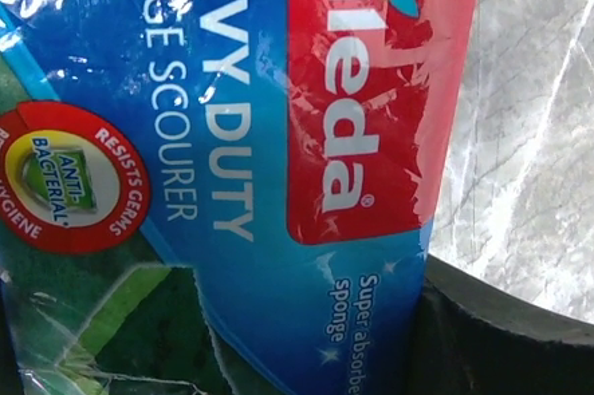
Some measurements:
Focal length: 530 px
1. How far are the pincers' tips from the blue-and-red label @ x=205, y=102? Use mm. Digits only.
85
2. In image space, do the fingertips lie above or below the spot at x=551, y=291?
above
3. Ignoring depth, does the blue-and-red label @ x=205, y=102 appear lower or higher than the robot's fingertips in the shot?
higher
